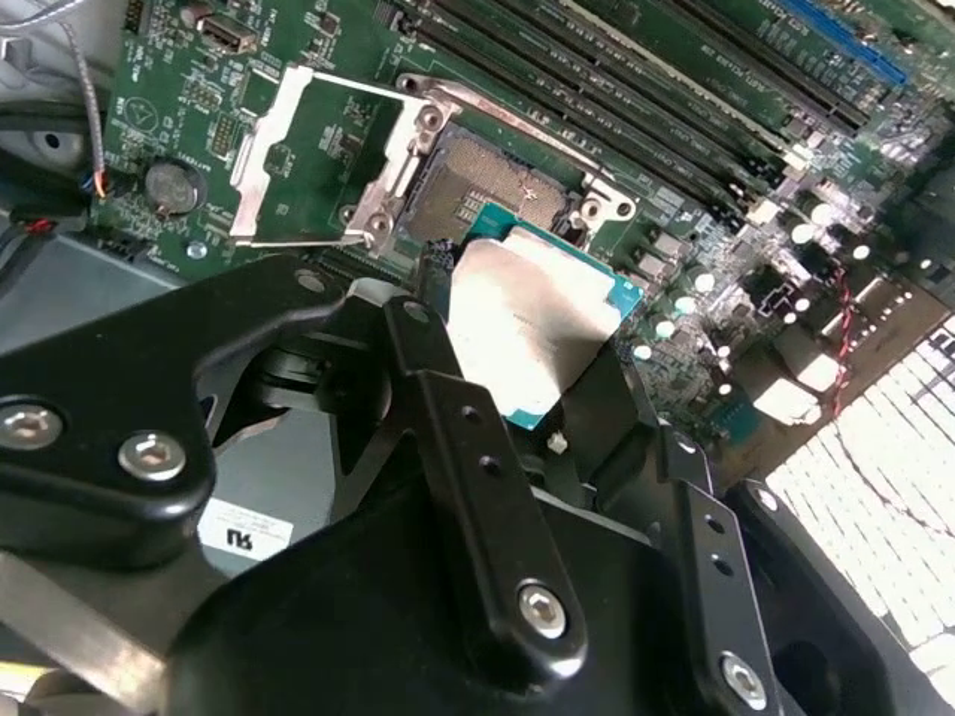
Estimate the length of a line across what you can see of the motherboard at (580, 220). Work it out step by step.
Actual size ≈ 32.2 cm
Edges: (94, 220), (881, 220)
Apparent size = 881 - 94 = 787 px
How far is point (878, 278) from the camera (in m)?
0.23
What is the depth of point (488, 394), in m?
0.09
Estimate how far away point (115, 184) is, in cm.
22.8
